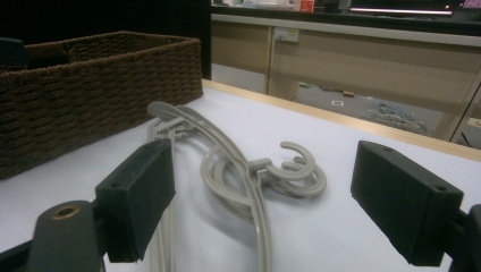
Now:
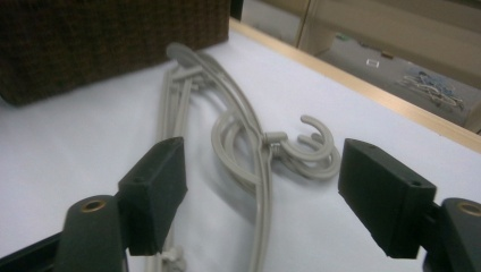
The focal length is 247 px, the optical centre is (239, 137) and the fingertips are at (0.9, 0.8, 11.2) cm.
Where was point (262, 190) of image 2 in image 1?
[258, 211]
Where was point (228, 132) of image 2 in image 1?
[216, 167]
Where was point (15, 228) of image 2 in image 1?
out of view
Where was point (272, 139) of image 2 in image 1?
[258, 166]
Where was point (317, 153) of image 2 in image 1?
[301, 171]
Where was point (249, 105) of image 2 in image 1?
[231, 143]
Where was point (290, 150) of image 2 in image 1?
[277, 172]
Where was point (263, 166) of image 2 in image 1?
[254, 190]
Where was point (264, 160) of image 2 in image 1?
[254, 185]
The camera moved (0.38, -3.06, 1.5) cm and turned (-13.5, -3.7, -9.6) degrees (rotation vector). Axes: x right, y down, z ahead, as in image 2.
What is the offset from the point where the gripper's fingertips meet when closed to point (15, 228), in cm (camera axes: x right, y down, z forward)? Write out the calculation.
Match in image 1: out of view, so can't triangulate
Depth by eye ≈ 20.1 cm
Right of the camera ≈ -18.4 cm
Down from the camera ≈ 7.5 cm
Offset = (right, down, depth) - fingertips = (-18.4, 7.5, 20.1) - (0.9, 0.8, 11.2) = (-19.3, 6.7, 8.9) cm
Would closing now pinch that exact spot? no
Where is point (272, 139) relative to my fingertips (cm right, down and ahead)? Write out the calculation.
Match in image 1: (258, 166)
Lens distortion: small
With the camera's turn undone = (258, 166) rotated by (13.5, 3.7, 9.6) degrees = (274, 112)
Disparity in y = 112 - 139 = -27 px
Pixels from centre = 112 - 137 = -25 px
Depth = (focal length × move down - pixels from centre × move ahead) / disparity = (247 × (-3.06) - (-25) × 1.5) / (-27) = (-755.82 - (-37.5)) / (-27) = -718.32 / (-27) = 26.6 cm
Right of the camera = (x - centre x) × depth / focal length = (272 - 239) × 26.6 / 247 = 3.6 cm
Down from the camera = (y - centre y) × depth / focal length = (139 - 137) × 26.6 / 247 = 0.2 cm
Offset = (right, down, depth) - fingertips = (3.6, 0.2, 26.6) - (0.9, 0.8, 11.2) = (2.7, -0.6, 15.4) cm
Would closing now pinch that exact spot? no
